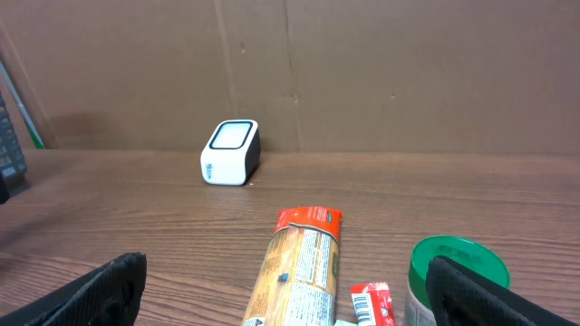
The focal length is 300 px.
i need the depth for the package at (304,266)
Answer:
296 mm
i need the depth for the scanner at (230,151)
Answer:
530 mm
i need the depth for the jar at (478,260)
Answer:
221 mm
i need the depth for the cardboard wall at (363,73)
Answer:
550 mm
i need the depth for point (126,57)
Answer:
684 mm
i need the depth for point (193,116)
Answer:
700 mm
